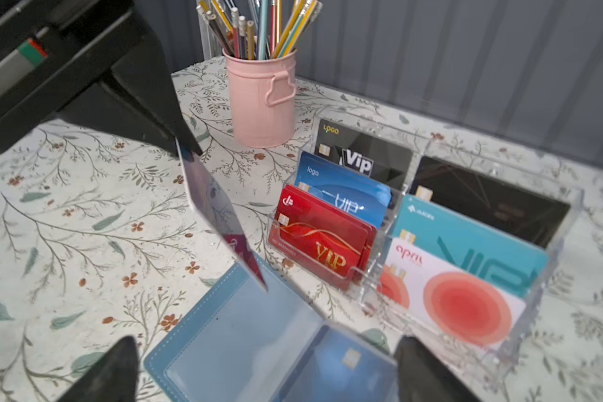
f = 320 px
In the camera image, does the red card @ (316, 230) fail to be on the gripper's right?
No
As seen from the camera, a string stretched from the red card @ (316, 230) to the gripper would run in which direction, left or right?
Left
